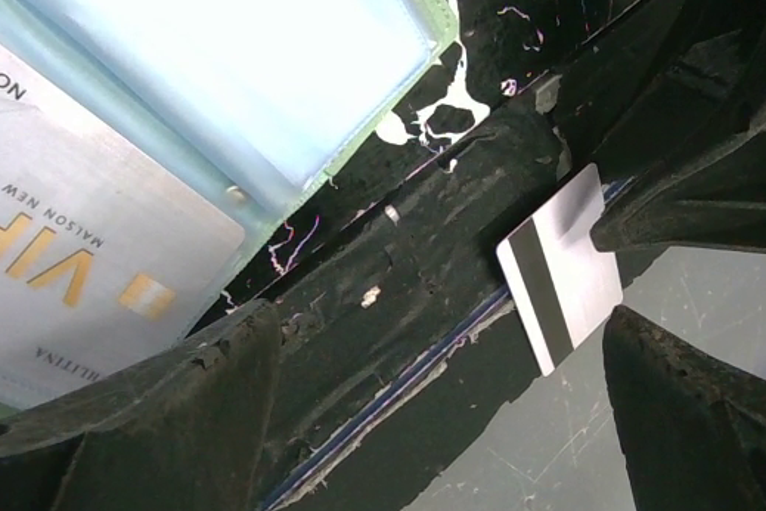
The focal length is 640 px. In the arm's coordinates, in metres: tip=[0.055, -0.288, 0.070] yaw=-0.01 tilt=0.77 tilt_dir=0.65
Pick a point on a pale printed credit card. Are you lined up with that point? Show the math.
Pale printed credit card: at (31, 253)
Spot straight below the gripper: (327, 231)
Error right in the image ≈ -0.073 m
Error up in the image ≈ 0.019 m (as if seen from straight overhead; perspective puts the point's pixel below the landing spot)
Image right, in the arm's axes = (cos(yaw), sin(yaw)) = (cos(-0.01), sin(-0.01)) = (1.000, -0.010)
Image up, in the arm's axes = (-sin(yaw), cos(yaw)) = (0.010, 1.000)
Move = error right × image right + error up × image up = -0.073 × (1.000, -0.010) + 0.019 × (0.010, 1.000) = (-0.073, 0.020) m
New position = tip + move = (0.055, -0.288) + (-0.073, 0.020) = (-0.018, -0.268) m
Length of the move = √((-0.073)² + 0.020²) = 0.076 m
Lined up (within 0.02 m)? 0.076 ≥ 0.02, so no
